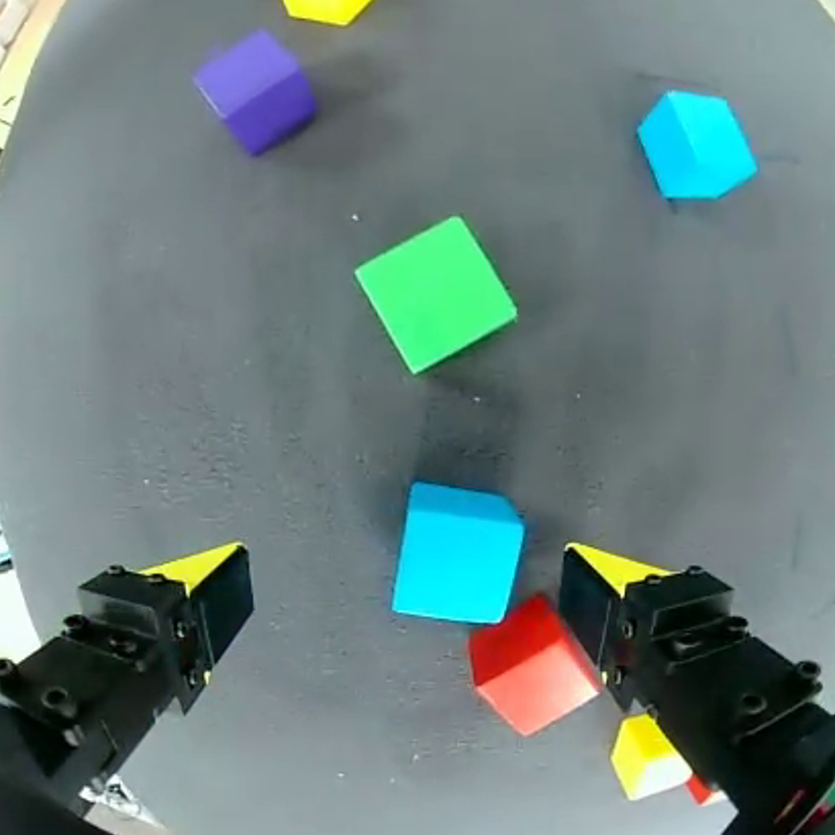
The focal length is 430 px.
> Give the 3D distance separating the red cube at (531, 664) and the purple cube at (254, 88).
0.190 m
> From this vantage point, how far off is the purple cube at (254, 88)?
0.102 m
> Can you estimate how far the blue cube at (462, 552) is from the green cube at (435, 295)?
0.062 m
